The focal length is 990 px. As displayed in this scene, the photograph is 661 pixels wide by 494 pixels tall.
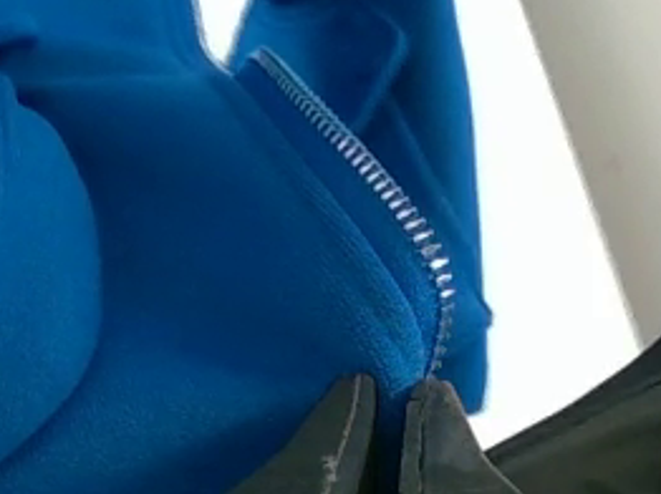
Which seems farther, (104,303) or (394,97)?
(394,97)

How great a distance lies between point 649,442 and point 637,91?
2.085 ft

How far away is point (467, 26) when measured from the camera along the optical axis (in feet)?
2.179

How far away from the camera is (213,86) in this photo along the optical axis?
16.4cm

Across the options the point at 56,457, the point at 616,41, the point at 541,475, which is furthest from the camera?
the point at 616,41

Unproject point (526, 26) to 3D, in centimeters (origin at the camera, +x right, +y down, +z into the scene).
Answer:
(15.3, -17.2, 76.7)

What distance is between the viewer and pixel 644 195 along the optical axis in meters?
0.796

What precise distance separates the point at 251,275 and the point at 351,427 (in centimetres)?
3.9

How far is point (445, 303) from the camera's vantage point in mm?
151

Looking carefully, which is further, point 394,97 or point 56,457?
point 394,97

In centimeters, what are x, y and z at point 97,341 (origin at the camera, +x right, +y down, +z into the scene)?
(-3.5, 1.4, 15.2)

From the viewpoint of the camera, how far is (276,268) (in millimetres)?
150

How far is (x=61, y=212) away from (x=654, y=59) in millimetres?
711

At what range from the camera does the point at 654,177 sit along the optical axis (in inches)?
31.11

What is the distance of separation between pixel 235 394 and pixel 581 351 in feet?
1.665

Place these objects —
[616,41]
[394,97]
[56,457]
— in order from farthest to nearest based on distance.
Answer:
[616,41] → [394,97] → [56,457]

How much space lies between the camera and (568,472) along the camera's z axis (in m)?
0.210

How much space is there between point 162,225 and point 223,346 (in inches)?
0.95

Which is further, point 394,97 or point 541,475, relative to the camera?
point 394,97

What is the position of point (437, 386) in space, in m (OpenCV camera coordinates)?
(0.015, 0.019, 0.135)

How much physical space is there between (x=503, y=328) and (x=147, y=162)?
39.9 cm

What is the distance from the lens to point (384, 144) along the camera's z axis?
0.450 m

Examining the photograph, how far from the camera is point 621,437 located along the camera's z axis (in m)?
0.211
